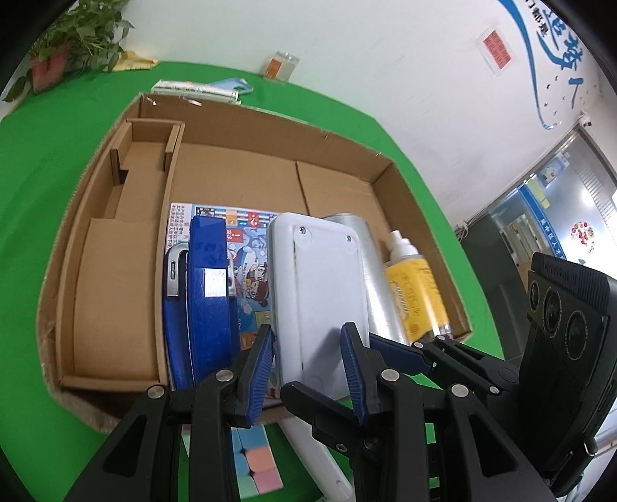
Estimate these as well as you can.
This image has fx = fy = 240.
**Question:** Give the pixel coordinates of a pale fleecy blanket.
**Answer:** No pale fleecy blanket in view, so I can't say.

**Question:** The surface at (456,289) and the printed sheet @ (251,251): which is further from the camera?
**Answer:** the surface at (456,289)

